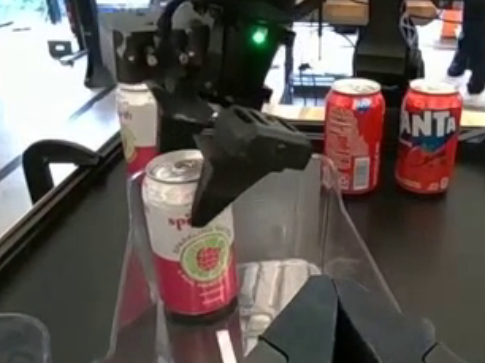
### Which side of the frame should the arm head for if it wants to touch the red can at pixel (x=355, y=105): right or left?
A: left
B: right
B

### If someone pokes the left side of the pink-and-white soda can at pixel (x=194, y=249) from the camera's perspective, does it slide closer or farther with respect to the red can at pixel (x=355, y=105)?
A: farther
B: closer
B

